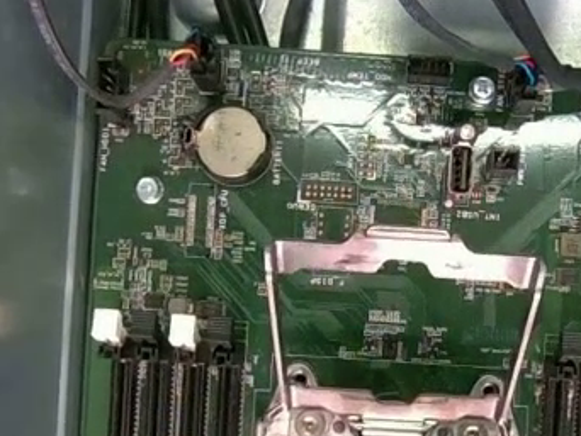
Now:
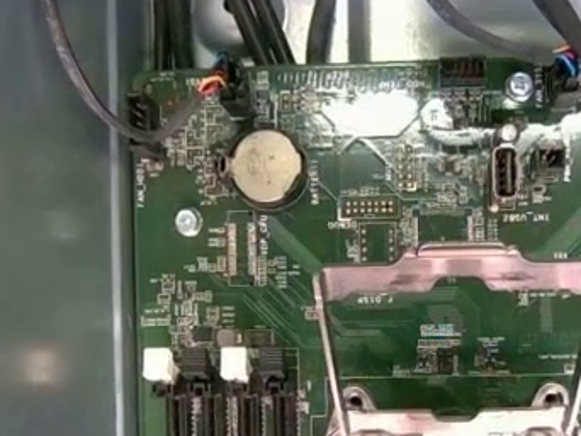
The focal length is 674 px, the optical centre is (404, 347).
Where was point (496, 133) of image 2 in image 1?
[456, 132]
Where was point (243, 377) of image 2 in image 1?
[191, 345]
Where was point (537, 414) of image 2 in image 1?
[473, 403]
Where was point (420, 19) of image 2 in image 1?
[393, 16]
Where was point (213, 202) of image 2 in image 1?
[176, 173]
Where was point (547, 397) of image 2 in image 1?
[485, 389]
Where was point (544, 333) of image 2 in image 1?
[486, 327]
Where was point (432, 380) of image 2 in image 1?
[375, 364]
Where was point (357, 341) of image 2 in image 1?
[306, 321]
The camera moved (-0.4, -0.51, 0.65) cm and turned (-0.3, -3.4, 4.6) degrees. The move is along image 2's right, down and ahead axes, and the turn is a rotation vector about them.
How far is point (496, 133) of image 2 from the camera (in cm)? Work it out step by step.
Same point in image 1: (456, 132)
Lens distortion: small
Corrected for the turn = (456, 132) rotated by (0.3, 3.4, -4.6) degrees = (479, 122)
Shift in x = 479 − 496 = -17 px
Pixels from centre = 479 − 404 = 75 px
Depth = (focal length × move right − pixels from centre × move ahead) ÷ shift = (674 × (-0.4) − 75 × 0.65) ÷ (-17) = (-269.6 − 48.75) ÷ (-17) = -318.35 ÷ (-17) = 18.7 cm
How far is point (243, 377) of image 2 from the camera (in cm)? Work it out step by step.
Same point in image 1: (191, 345)
Lens distortion: small
Corrected for the turn = (191, 345) rotated by (0.3, 3.4, -4.6) degrees = (235, 357)
Shift in y = 357 − 377 = -20 px
Pixels from centre = 357 − 347 = 10 px
Depth = (focal length × move down − pixels from centre × move ahead) ÷ shift = (674 × (-0.51) − 10 × 0.65) ÷ (-20) = (-343.74 − 6.5) ÷ (-20) = -350.24 ÷ (-20) = 17.5 cm
